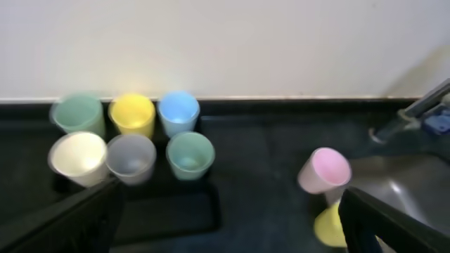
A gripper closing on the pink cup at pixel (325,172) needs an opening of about 10.6 centimetres.
